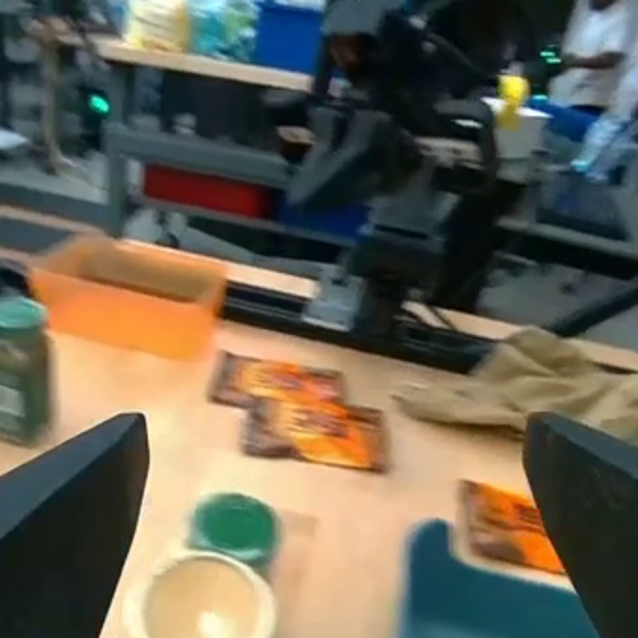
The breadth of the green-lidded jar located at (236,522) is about 4.4 cm.
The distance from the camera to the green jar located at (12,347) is 43.7 cm.
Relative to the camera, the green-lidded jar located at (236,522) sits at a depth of 29.3 cm.
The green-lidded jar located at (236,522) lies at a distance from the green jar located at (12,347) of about 23.9 cm.
